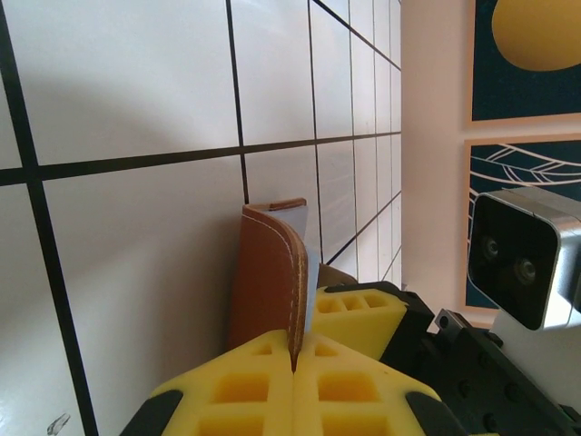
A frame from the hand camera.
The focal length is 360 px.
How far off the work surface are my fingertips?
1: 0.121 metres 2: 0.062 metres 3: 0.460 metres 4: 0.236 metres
2
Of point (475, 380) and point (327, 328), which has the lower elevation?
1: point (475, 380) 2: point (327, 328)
2
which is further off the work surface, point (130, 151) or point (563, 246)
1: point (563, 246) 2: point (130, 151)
1
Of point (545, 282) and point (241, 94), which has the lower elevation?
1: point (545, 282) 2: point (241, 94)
2
